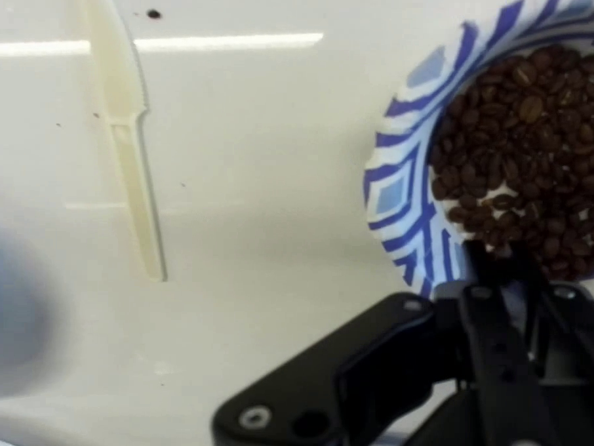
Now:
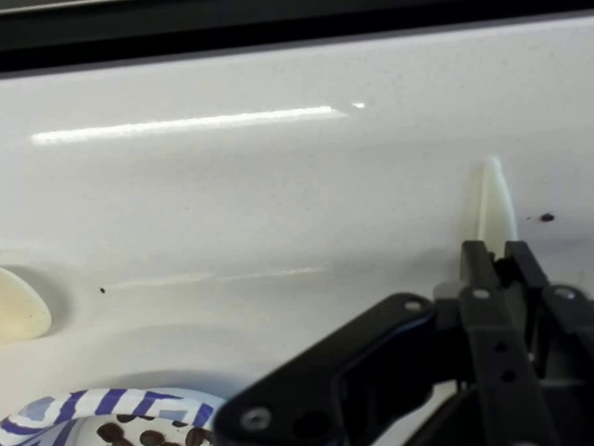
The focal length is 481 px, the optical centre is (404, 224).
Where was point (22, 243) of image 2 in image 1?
out of view
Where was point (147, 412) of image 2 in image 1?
out of view
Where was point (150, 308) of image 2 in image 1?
out of view
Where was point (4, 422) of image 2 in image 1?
out of view
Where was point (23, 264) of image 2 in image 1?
out of view
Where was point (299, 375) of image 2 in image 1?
on the gripper
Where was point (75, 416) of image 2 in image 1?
out of view
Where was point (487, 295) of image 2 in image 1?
on the gripper
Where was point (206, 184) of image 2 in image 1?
out of view
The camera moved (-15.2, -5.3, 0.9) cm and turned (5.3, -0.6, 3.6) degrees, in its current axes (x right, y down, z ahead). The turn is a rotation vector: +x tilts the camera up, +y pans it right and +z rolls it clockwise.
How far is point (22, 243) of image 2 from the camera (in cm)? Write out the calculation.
In image 1: out of view, so can't triangulate
Depth by eye ~ 18.8 cm
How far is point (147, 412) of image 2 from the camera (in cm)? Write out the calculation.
In image 1: out of view, so can't triangulate
Depth by eye ~ 17.5 cm
